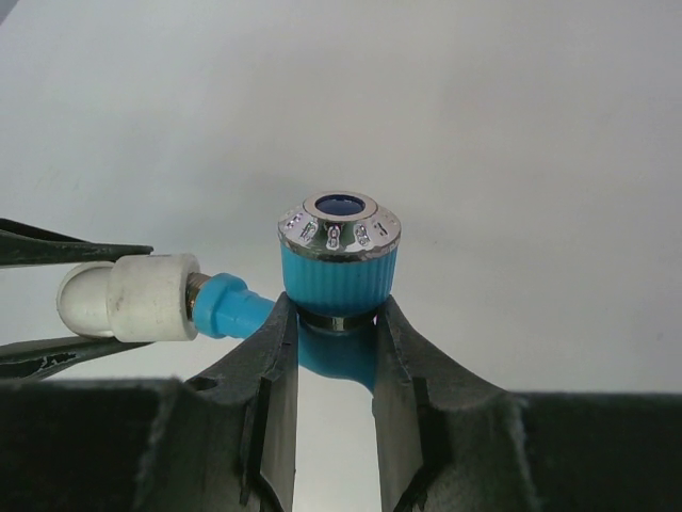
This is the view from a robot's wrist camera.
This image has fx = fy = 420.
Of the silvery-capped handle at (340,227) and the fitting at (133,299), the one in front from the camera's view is the silvery-capped handle.
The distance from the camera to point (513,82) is 18.3 inches.
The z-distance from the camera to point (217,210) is 17.5 inches.
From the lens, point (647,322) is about 14.3 inches away.
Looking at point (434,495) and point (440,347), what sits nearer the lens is point (434,495).
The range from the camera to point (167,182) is 18.2 inches.
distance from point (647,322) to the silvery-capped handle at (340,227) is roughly 14.5 inches
